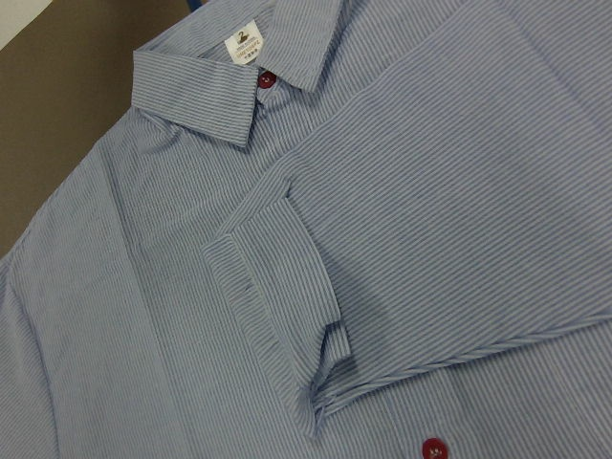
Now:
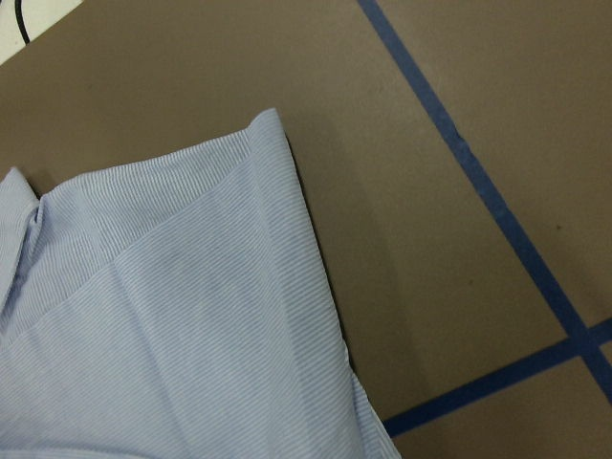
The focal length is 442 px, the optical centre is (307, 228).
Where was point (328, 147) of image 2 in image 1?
out of view
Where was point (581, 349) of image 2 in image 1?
out of view
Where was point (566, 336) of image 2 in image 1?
out of view
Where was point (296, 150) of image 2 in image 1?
out of view
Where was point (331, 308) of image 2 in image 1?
out of view
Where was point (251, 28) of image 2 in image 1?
out of view
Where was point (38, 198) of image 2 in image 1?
out of view
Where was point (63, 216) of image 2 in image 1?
out of view
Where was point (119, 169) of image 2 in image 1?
out of view
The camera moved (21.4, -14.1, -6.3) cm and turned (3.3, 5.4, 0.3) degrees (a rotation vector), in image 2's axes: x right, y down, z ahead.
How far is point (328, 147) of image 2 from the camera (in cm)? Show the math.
Match in image 1: out of view, so can't triangulate
Depth by eye ≈ 28.7 cm
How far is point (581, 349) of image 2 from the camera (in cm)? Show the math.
Match in image 1: out of view, so can't triangulate
Depth by eye ≈ 22.8 cm
